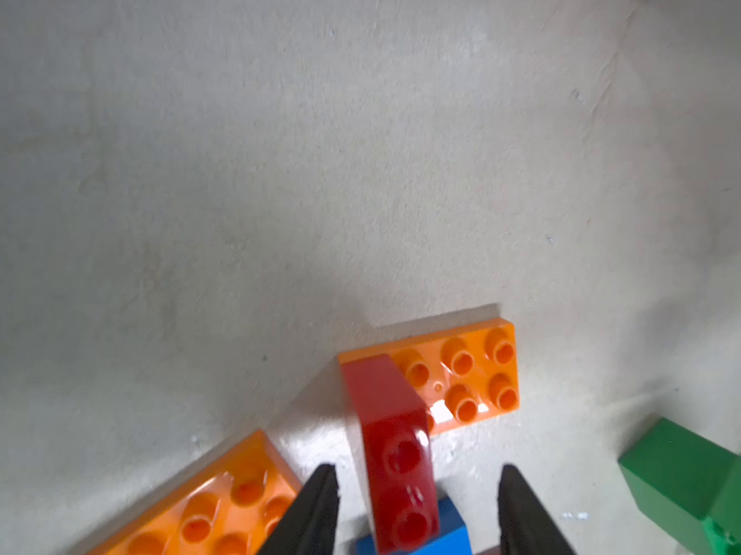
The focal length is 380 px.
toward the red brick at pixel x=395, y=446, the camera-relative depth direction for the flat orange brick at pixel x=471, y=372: closer
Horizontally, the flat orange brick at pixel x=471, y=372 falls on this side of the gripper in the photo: right
